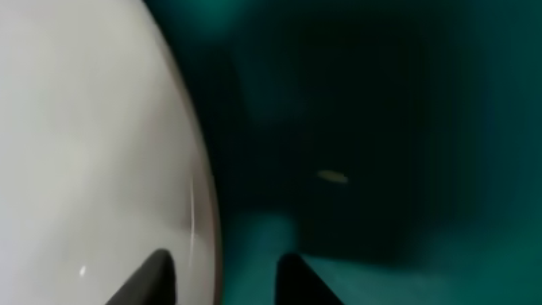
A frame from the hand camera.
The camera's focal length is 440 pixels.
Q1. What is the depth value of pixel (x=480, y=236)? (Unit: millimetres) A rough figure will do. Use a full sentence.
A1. By my estimate, pixel (x=480, y=236) is 98 millimetres from the camera.

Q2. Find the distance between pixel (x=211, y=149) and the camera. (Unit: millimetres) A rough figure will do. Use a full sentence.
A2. In camera coordinates, pixel (x=211, y=149) has a depth of 103 millimetres.

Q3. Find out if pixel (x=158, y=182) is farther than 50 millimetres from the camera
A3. yes

